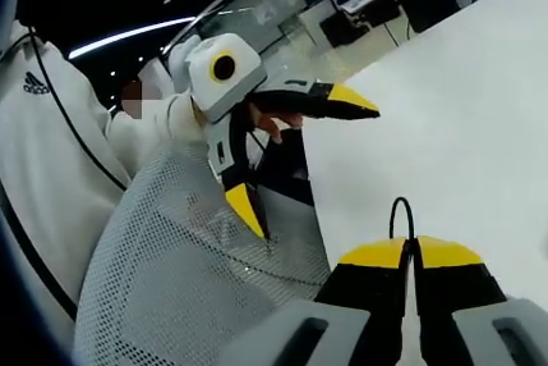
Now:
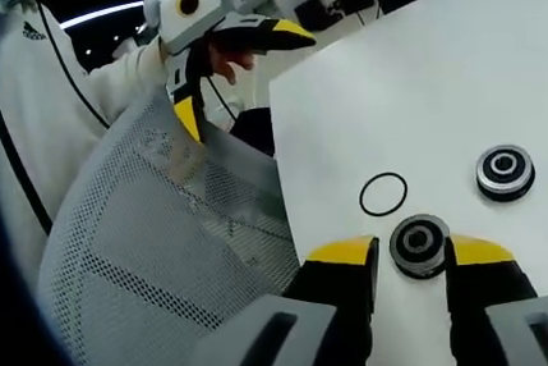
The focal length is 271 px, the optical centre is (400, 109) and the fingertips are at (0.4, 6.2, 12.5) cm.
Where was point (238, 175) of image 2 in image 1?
[277, 230]
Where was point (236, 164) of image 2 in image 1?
[276, 220]
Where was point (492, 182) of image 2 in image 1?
out of view
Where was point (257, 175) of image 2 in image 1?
[297, 228]
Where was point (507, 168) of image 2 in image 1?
out of view
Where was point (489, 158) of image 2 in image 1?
out of view
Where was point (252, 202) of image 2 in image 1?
[292, 255]
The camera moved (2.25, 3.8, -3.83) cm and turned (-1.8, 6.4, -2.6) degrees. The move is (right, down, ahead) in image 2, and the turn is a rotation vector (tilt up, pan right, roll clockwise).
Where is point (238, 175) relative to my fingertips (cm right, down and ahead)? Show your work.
Match in image 1: (277, 230)
Lens distortion: too large to triangulate
Estimated depth ≈ 25.6 cm
Right of the camera ≈ -18.1 cm
Down from the camera ≈ 7.4 cm
Offset = (right, down, depth) - fingertips = (-18.1, 7.4, 25.6) - (0.4, 6.2, 12.5) = (-18.5, 1.2, 13.1) cm
Is that point where the fingertips would close? no
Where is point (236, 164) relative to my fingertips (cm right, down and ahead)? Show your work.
Match in image 1: (276, 220)
Lens distortion: too large to triangulate
Estimated depth ≈ 26.5 cm
Right of the camera ≈ -18.7 cm
Down from the camera ≈ 6.3 cm
Offset = (right, down, depth) - fingertips = (-18.7, 6.3, 26.5) - (0.4, 6.2, 12.5) = (-19.1, 0.1, 14.0) cm
Is that point where the fingertips would close? no
